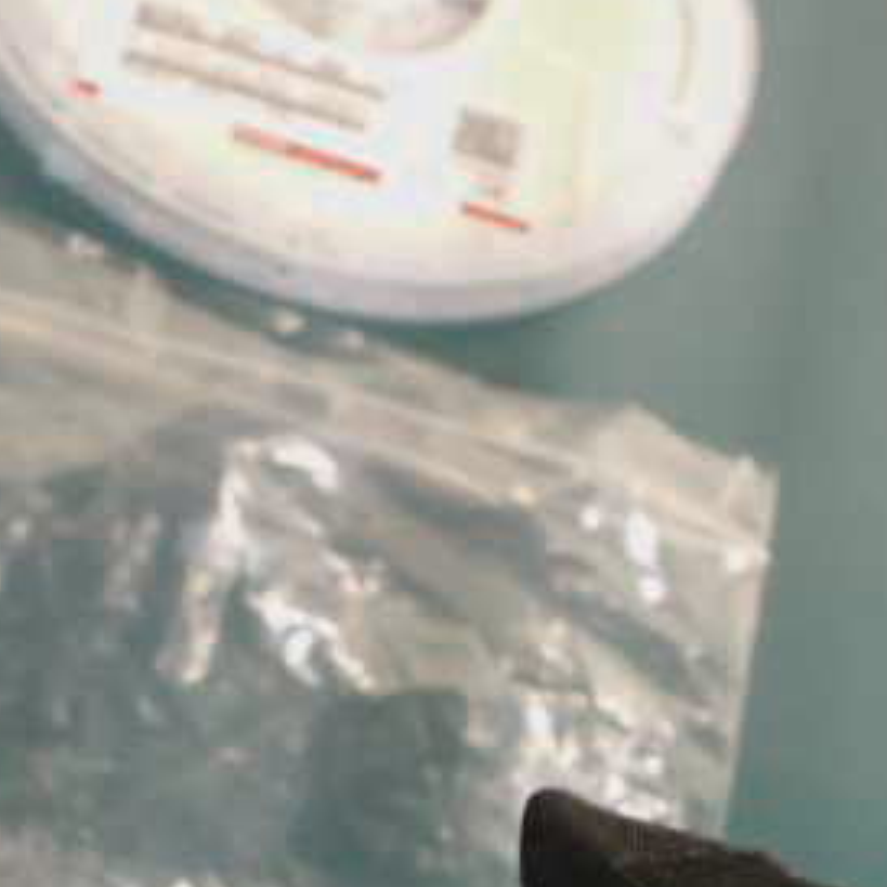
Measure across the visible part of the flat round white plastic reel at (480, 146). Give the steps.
True span ~ 15.2 cm
Opposite edges: (24, 146), (735, 146)
Span in the image = 735 - 24 = 711 px
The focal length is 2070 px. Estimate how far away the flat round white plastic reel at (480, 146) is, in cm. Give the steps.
Depth = focal length * true span / span in the image = 2070 * 15.2 / 711 = 44.3 cm
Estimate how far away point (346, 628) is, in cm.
36.8
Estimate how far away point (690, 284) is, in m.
0.431
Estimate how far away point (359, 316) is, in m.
0.403
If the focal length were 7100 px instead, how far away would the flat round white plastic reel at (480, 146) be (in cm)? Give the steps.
Depth = focal length * true span / span in the image = 7100 * 15.2 / 711 = 151.8 cm
